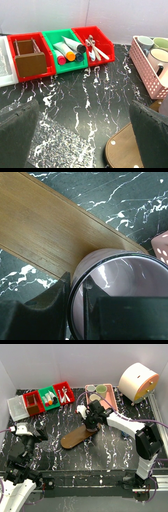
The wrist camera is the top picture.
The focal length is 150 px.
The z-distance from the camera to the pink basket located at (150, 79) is 525 mm.
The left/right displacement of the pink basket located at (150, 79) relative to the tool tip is 227 mm right.
